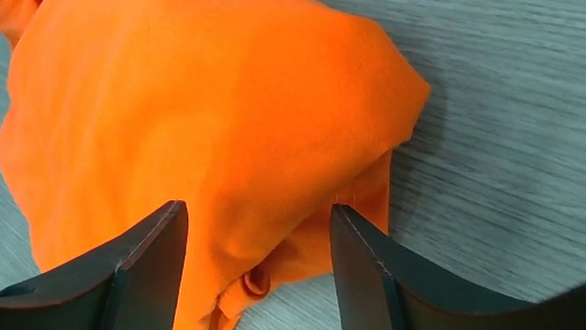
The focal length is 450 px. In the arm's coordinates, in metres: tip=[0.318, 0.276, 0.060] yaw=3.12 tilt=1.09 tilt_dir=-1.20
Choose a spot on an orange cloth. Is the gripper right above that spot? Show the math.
Orange cloth: pixel (173, 74)
Spot straight below the gripper: (263, 215)
Offset right in the image ≈ -0.033 m
Offset up in the image ≈ 0.050 m
Image right, in the arm's axes = (cos(yaw), sin(yaw)) = (cos(3.12), sin(3.12)) = (-1.000, 0.022)
Image up, in the arm's axes = (-sin(yaw), cos(yaw)) = (-0.022, -1.000)
Move = offset right × image right + offset up × image up = -0.033 × (-1.000, 0.022) + 0.050 × (-0.022, -1.000) = (0.032, -0.051) m
Target = tip + move = (0.318, 0.276) + (0.032, -0.051) = (0.350, 0.225) m
Length of the move = √(0.032² + (-0.051)²) = 0.060 m
Lined up (within 0.02 m)? 0.060 ≥ 0.02, so no
